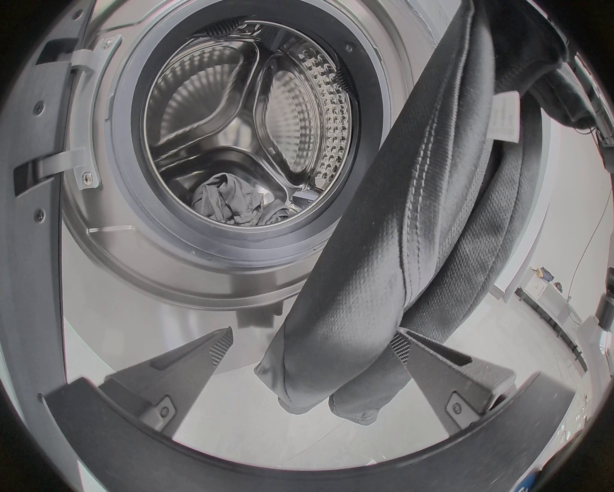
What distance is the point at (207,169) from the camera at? about 0.356m
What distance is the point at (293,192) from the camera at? about 0.521m
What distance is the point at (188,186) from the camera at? about 0.352m
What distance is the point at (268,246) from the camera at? about 0.219m
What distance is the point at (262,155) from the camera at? about 0.399m
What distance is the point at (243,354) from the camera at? about 0.282m
